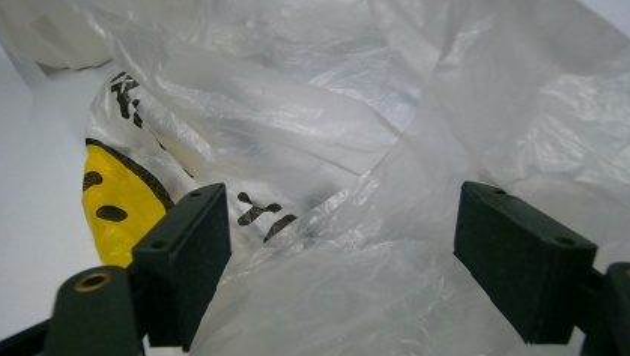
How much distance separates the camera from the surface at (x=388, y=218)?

17.3 centimeters

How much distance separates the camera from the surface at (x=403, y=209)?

17.5 centimeters

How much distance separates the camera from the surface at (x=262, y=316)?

15.1 centimeters

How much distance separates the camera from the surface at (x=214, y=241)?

8.9 centimeters

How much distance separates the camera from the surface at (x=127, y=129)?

17.2 centimeters

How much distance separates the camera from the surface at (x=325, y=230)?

17.2 centimeters

